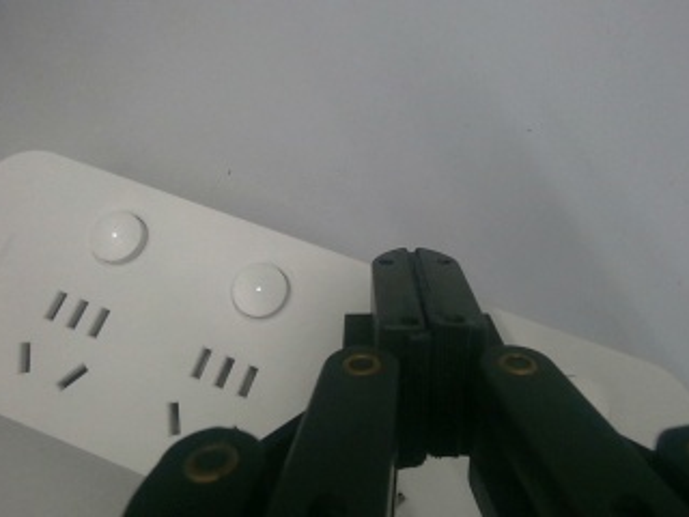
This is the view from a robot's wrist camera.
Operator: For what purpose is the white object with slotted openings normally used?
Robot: It is normally used to supply electrical power to several plugged-in devices at once.
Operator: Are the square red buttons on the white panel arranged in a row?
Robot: The buttons visible on the white panel are round and white, not square and red.
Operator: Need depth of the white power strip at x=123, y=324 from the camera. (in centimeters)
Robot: ~12.2 cm.
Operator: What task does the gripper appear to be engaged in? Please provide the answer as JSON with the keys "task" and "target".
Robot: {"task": "possibly pressing a button or otherwise interacting with the panel", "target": "white power strip"}
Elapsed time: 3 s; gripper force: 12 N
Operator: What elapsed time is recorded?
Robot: The recorded elapsed time is 3 s.
